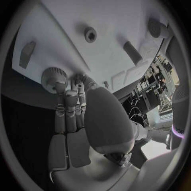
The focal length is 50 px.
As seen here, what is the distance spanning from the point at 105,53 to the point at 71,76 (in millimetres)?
82

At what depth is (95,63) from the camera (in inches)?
3.64

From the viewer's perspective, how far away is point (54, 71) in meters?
0.075

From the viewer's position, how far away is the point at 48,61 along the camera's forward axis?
64 mm

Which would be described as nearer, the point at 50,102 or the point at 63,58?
the point at 63,58

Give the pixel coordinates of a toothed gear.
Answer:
[53,76]

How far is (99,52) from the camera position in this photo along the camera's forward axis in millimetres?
75

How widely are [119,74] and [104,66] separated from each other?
0.085 metres

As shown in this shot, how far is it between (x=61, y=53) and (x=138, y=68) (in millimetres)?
245

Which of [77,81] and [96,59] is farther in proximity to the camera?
[77,81]

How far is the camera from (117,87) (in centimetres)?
25.7

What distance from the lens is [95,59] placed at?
0.085m

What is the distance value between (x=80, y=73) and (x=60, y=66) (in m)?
0.047

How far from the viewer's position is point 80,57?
8.4 cm

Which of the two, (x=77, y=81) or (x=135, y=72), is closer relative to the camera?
(x=77, y=81)

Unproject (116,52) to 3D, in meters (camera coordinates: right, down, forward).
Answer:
(0.040, -0.062, 0.080)

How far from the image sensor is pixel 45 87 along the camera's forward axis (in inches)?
3.33

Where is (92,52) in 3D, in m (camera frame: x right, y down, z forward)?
(-0.002, -0.052, 0.071)
